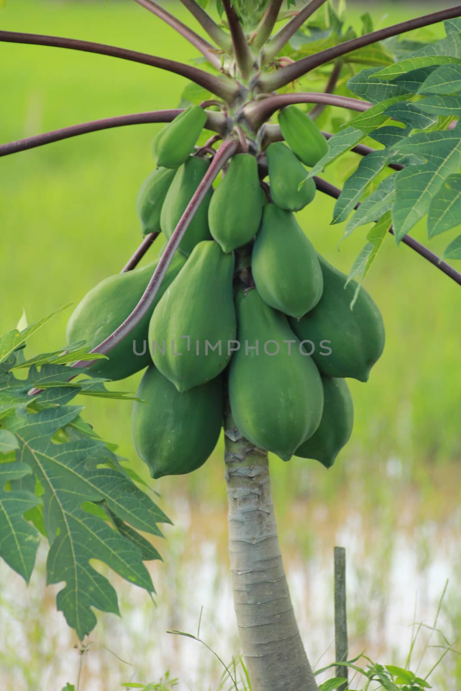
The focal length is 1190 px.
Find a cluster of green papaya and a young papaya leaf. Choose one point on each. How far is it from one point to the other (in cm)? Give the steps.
Cluster of green papaya: at (236, 310), depth ≈ 164.5 cm
Young papaya leaf: at (77, 522), depth ≈ 138.5 cm
Offset in the image plane ≈ 31.5 cm
Depth offset = 164.5 − 138.5 = 26.0 cm
Total distance = √(offset in the image plane² + depth offset²) = √(31.5² + 26.0²) = 40.8 cm
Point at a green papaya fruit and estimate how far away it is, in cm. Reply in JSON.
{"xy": [271, 380], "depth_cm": 154.9}
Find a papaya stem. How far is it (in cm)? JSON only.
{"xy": [166, 253], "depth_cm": 154.0}
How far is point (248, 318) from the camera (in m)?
1.615
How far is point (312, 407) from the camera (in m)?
1.557
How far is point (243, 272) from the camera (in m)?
1.671
